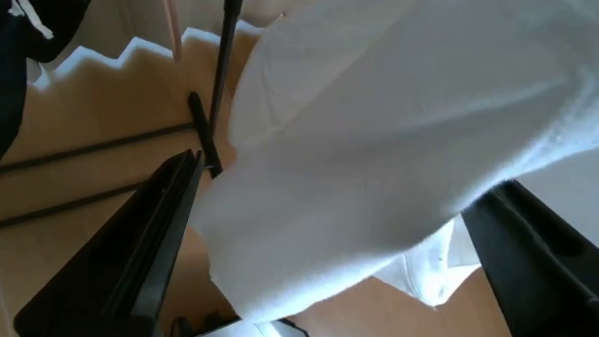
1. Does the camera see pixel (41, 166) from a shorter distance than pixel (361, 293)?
yes
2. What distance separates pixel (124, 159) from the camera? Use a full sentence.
The camera sees pixel (124, 159) at a depth of 112.2 cm.
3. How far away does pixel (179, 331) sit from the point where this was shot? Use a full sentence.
The camera's distance to pixel (179, 331) comes out to 84.7 cm.
